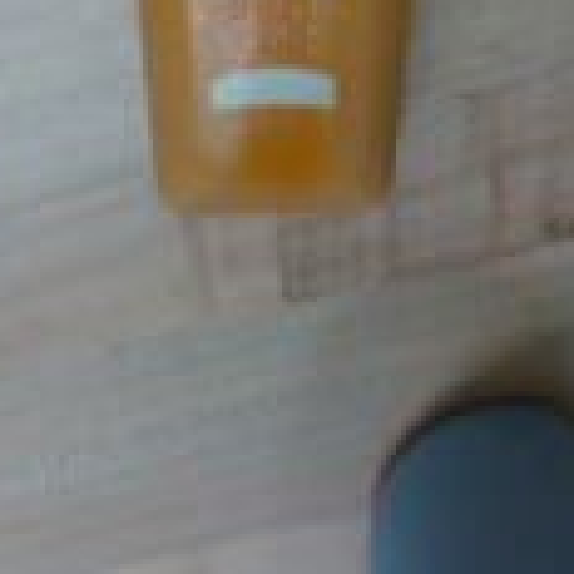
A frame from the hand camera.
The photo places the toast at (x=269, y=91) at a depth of 9.5 centimeters.
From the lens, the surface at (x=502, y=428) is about 15.6 centimeters away.
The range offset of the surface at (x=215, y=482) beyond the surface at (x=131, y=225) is 4.4 centimeters.
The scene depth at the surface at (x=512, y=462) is 15.1 centimeters.
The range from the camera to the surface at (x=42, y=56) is 11.3 centimeters.
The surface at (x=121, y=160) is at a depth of 12.4 centimeters.
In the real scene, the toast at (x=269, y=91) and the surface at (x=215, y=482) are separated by 10.5 centimeters, point to point.
